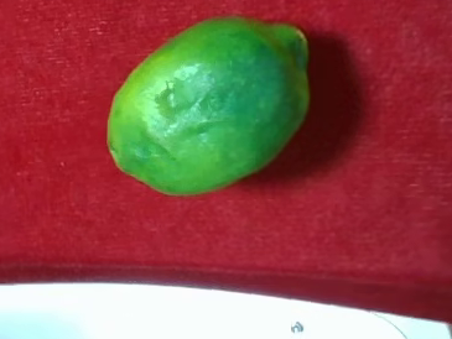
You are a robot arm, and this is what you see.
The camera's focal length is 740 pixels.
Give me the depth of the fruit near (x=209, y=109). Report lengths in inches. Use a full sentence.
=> The z-distance from the camera to the fruit near (x=209, y=109) is 10.4 inches.
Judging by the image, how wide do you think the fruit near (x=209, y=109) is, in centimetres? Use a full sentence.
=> The real width of the fruit near (x=209, y=109) is roughly 5.8 centimetres.
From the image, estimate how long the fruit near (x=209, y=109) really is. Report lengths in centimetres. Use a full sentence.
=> Based on the photo, the length of the fruit near (x=209, y=109) is estimated at 8.5 centimetres.
